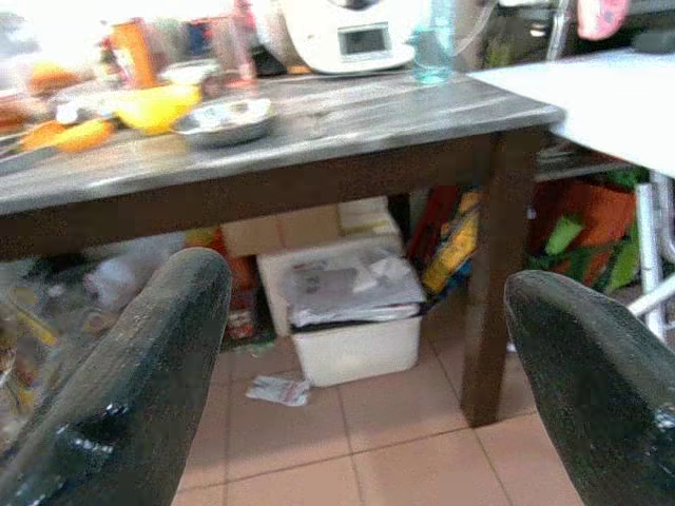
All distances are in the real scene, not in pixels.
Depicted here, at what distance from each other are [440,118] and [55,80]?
75.7 cm

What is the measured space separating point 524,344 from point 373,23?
917 millimetres

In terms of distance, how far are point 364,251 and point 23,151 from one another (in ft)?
2.44

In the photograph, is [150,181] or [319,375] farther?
[319,375]

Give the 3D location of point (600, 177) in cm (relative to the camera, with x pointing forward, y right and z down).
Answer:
(105.6, 64.9, -18.7)

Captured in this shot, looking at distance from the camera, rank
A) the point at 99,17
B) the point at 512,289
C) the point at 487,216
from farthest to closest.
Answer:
the point at 99,17
the point at 487,216
the point at 512,289

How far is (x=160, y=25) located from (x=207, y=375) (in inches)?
44.61

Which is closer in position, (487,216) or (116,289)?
(487,216)

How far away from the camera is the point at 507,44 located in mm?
1018

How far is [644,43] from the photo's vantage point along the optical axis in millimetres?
808

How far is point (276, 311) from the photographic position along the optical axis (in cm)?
121.6

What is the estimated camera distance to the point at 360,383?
1.11 meters

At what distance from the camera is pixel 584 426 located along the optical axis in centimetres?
7.3

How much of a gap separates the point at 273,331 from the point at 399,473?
0.57 m

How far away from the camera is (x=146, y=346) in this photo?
64 mm

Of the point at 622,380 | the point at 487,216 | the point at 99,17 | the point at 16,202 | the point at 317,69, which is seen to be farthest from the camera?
the point at 99,17

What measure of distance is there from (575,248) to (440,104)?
2.196 ft

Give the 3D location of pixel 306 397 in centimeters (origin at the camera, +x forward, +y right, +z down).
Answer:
(109.7, -8.6, 37.3)

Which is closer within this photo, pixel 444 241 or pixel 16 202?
pixel 16 202

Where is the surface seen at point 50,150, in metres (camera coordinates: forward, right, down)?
(0.653, -0.445, -0.158)

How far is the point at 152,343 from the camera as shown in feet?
0.21

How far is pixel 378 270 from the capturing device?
1043mm

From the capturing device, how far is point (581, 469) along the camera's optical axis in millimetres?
74
